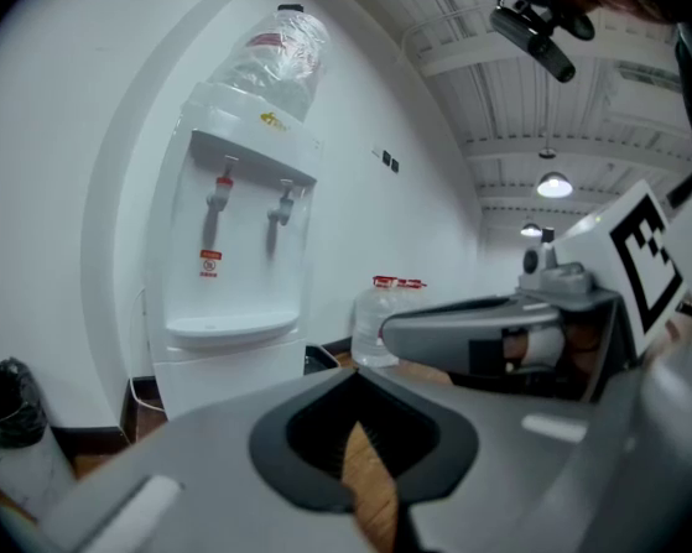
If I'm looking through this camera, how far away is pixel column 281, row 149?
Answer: 0.222m
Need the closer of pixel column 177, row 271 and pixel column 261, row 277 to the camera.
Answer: pixel column 177, row 271
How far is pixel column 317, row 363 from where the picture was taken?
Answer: 0.671m
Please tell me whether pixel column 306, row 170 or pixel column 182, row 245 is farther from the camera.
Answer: pixel column 306, row 170
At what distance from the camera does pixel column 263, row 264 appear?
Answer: 0.251m
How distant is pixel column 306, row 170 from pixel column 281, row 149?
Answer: 0.050m
